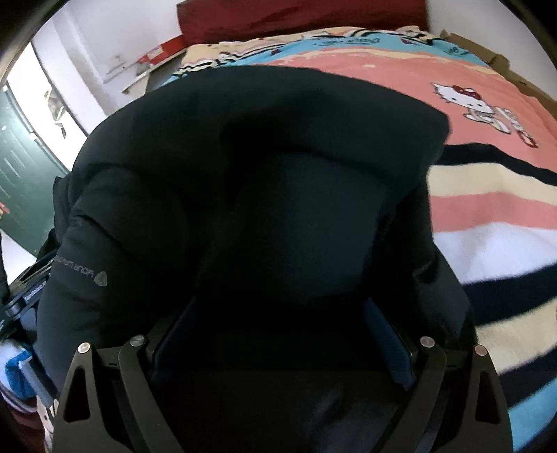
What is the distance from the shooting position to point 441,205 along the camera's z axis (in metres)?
0.156

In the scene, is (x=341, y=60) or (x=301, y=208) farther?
(x=341, y=60)

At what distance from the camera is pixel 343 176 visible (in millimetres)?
81

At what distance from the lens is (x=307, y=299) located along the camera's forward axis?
0.311ft

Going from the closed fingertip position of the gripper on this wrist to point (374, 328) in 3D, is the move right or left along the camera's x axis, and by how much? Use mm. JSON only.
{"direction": "right", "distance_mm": 42}

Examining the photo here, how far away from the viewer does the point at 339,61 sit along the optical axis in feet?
1.304

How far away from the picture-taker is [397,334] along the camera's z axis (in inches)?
2.79

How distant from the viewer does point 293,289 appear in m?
0.093

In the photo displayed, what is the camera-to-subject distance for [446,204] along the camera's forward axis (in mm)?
155

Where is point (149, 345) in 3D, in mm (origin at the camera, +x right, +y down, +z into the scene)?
(-51, 41, 63)

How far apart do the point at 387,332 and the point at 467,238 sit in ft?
0.433

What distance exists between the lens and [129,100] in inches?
31.50

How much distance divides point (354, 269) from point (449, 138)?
250 mm

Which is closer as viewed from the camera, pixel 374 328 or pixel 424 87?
pixel 374 328

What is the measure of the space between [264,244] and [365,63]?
0.559 m

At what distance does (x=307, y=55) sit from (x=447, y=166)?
562 mm

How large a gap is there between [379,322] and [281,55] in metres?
0.781

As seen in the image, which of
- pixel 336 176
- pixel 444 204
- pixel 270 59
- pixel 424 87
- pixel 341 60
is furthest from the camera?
pixel 270 59

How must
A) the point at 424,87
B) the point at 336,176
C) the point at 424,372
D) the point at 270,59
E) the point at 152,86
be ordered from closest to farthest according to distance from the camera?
the point at 424,372 < the point at 336,176 < the point at 424,87 < the point at 270,59 < the point at 152,86

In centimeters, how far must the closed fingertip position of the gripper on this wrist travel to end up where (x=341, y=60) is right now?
58.6

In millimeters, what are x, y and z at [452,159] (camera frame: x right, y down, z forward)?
(192, -90, 176)

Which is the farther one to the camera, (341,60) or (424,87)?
(341,60)

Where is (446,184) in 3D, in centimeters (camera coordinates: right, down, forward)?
(16.2, -5.3, 16.3)

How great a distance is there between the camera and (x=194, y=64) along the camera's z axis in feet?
2.463

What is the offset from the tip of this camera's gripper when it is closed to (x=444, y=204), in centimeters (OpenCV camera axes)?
(14.7, -6.7, 2.6)

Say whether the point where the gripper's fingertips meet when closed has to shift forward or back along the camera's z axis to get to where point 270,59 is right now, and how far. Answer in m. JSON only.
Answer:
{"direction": "forward", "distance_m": 0.389}

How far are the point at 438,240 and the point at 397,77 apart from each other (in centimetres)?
38.8
